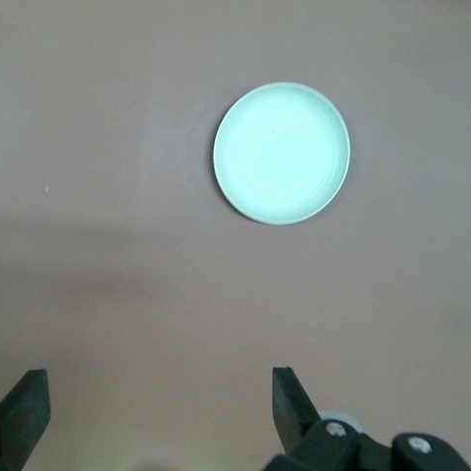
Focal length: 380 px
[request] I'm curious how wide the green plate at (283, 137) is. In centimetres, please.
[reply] Around 22.5 centimetres.
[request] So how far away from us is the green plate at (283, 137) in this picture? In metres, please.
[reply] Around 0.631 metres.
